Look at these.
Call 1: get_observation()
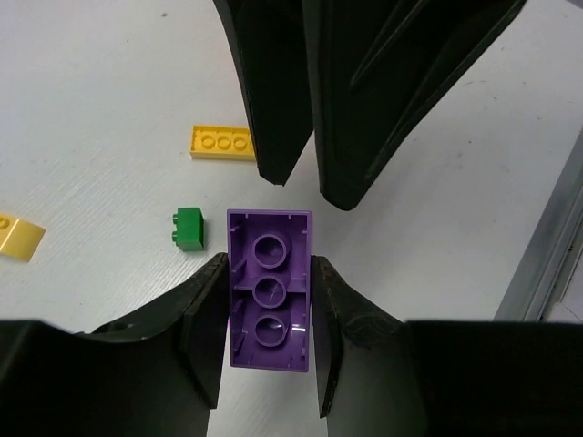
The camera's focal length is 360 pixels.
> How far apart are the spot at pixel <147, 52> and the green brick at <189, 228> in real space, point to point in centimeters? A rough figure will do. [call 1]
23
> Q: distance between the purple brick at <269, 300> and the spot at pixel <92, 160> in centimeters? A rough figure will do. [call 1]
30
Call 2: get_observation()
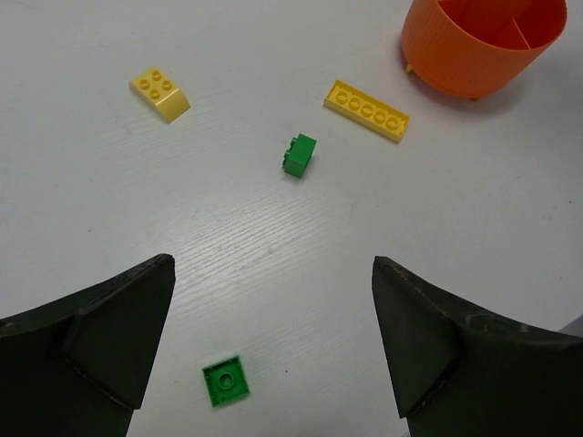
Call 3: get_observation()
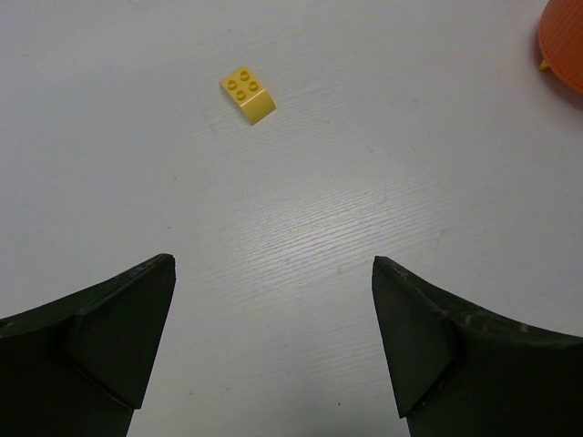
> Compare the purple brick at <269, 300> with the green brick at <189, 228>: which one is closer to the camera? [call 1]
purple brick
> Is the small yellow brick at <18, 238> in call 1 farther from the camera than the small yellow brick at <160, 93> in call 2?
No.
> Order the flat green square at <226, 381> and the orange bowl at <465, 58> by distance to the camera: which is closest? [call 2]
flat green square
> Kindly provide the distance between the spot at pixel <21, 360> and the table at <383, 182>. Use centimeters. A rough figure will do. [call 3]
32
